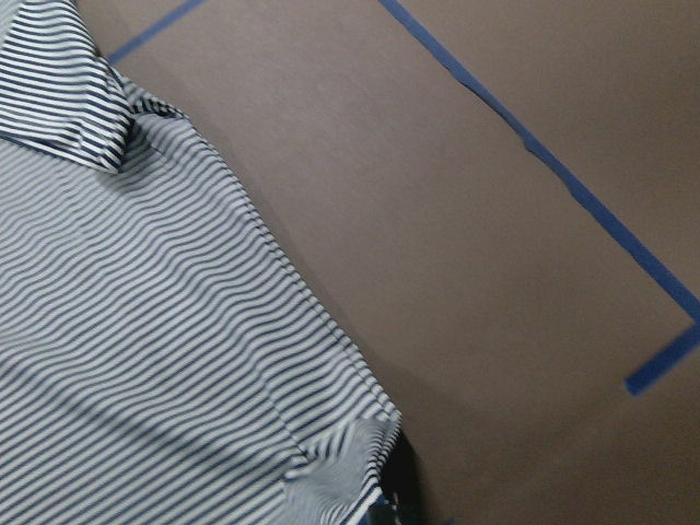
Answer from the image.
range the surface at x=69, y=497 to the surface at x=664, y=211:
382 mm
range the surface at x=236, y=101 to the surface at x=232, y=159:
47 mm
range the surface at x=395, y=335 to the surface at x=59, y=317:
217 mm
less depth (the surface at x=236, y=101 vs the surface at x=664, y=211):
the surface at x=664, y=211
